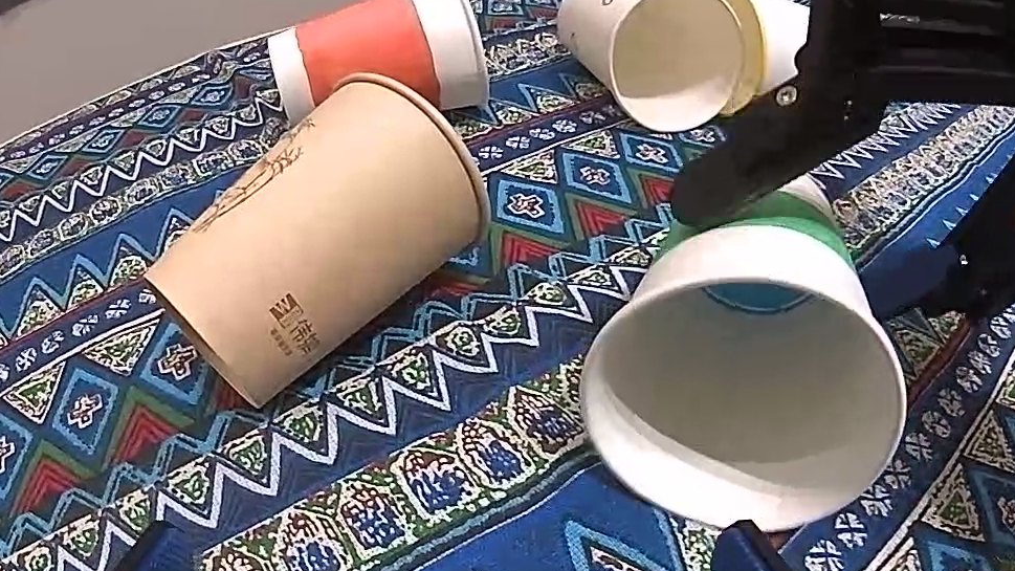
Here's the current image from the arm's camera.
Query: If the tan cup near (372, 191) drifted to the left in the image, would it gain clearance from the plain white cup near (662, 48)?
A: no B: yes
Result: B
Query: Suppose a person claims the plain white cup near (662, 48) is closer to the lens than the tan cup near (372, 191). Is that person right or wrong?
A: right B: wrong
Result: B
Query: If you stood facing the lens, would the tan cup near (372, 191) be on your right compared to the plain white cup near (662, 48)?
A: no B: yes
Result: B
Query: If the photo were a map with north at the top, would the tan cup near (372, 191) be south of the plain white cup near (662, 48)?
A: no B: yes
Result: B
